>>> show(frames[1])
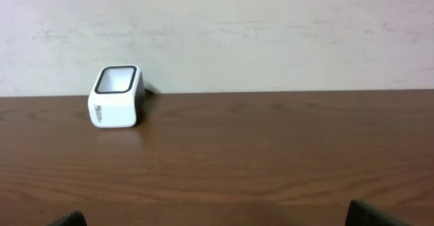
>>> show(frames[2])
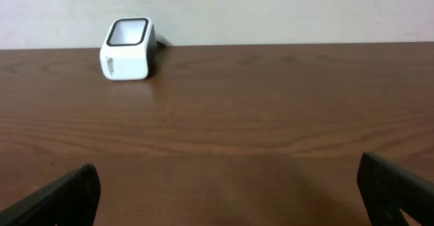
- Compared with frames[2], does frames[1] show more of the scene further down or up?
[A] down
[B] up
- [B]
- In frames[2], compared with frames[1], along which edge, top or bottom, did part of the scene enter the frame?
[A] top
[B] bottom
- [B]
